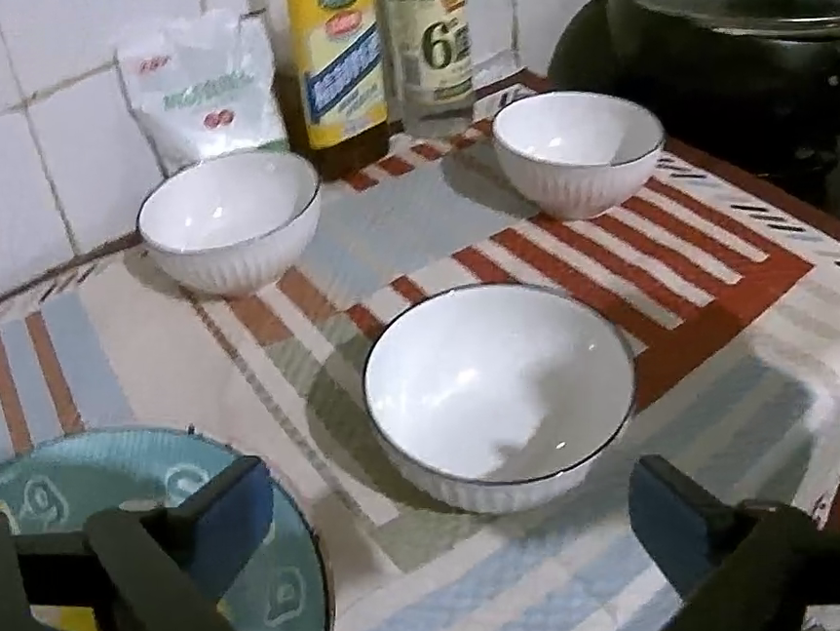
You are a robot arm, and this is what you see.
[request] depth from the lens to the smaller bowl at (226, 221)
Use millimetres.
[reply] 486 mm from the camera.
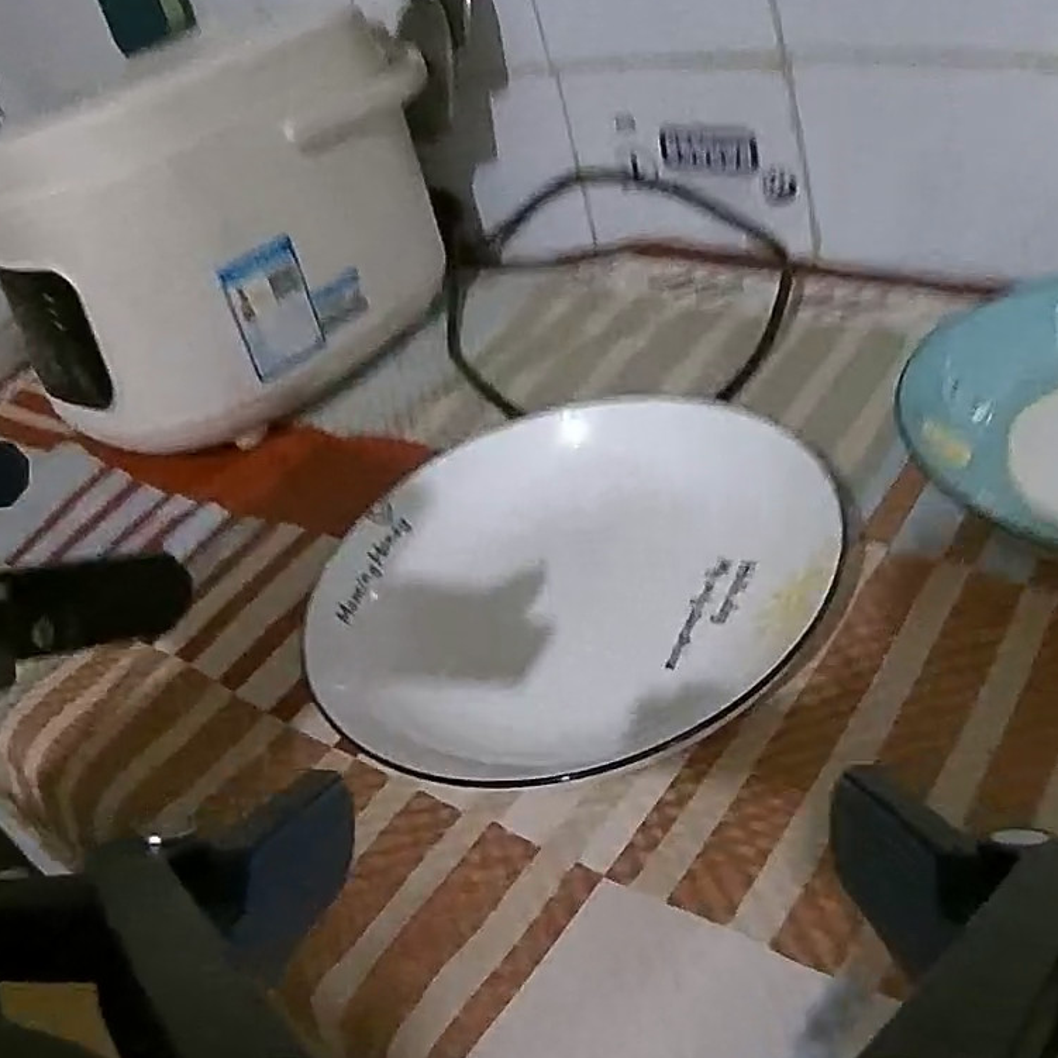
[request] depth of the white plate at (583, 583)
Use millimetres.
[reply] 410 mm from the camera.
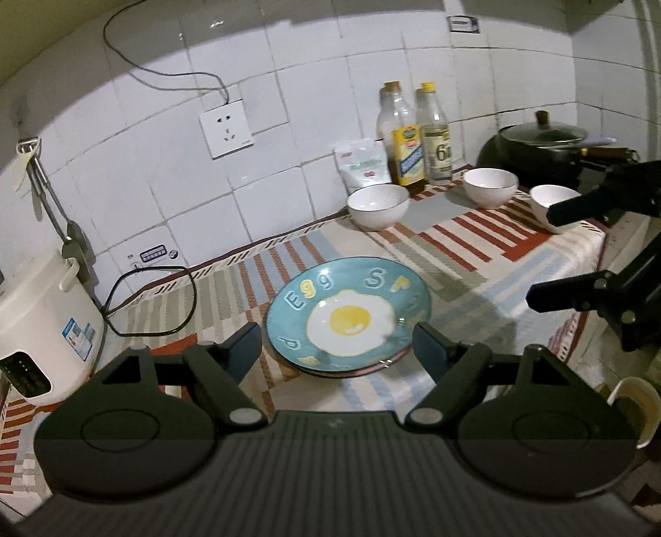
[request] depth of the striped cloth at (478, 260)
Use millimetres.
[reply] 454 mm from the camera.
